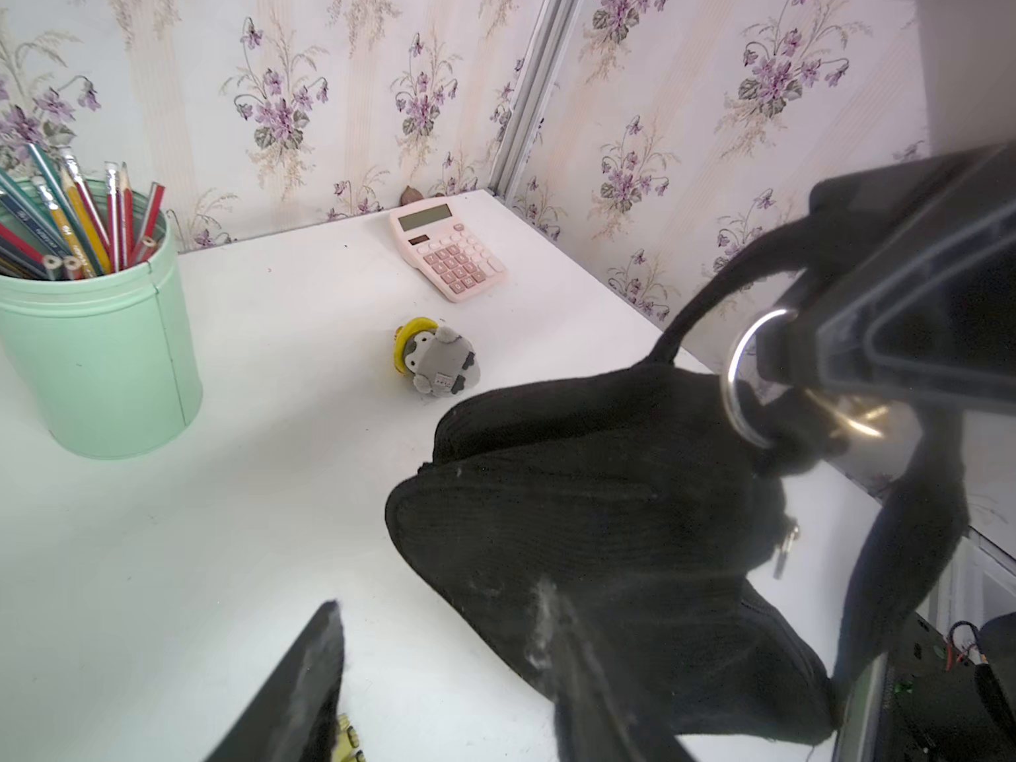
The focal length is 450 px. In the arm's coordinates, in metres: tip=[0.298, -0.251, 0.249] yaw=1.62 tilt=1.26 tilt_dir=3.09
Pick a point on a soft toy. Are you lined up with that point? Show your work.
Soft toy: at (435, 359)
Spot straight below the gripper: (334, 751)
Gap right in the picture ≈ 0.040 m
Gap up in the picture ≈ 0.264 m
Picture right, in the arm's axes = (cos(yaw), sin(yaw)) = (cos(1.62), sin(1.62)) = (-0.049, 0.999)
Picture up, in the arm's axes = (-sin(yaw), cos(yaw)) = (-0.999, -0.049)
Move = gap right * picture right + gap up * picture up = 0.040 * (-0.049, 0.999) + 0.264 * (-0.999, -0.049) = (-0.266, 0.027) m
New position = tip + move = (0.298, -0.251) + (-0.266, 0.027) = (0.032, -0.224) m
Distance to move = sqrt((-0.266)^2 + 0.027^2) = 0.267 m
Lined up (within 0.02 m)? 0.267 >= 0.02, so no
